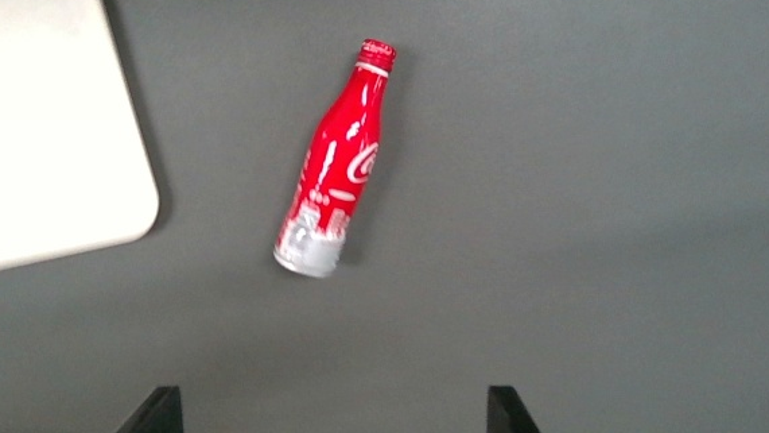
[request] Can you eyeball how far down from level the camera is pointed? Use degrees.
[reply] 78
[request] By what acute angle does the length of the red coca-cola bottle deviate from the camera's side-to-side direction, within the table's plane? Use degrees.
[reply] 69
